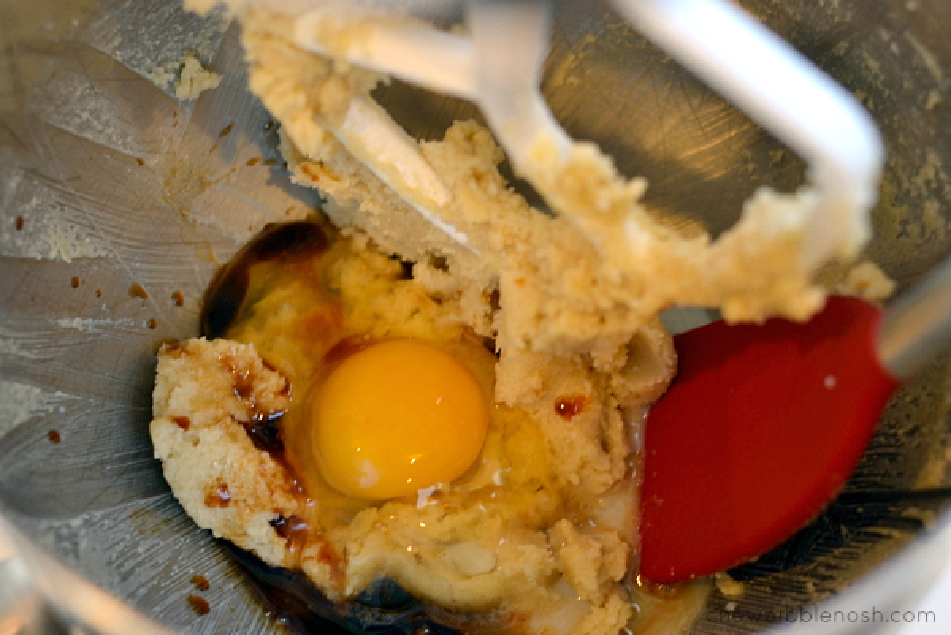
Length of the straight line joining the crumb of dough at column 184, row 78 and the raw egg at column 397, row 420?
Answer:
9.1cm.
Estimate the distance from the camera to the crumb of dough at column 184, row 78.
Answer:
22.4cm.
depth of the raw egg
Answer:
21.8cm.
Is the point at column 908, row 330 further away from the camera than the point at column 84, row 322?
Answer:
No.
How far into the scene is the point at column 587, row 458, counting from the camera?
Answer:
22.1cm.
how far is the point at column 53, row 144 from the point at column 587, row 458 in real life
Answer:
13.3cm.
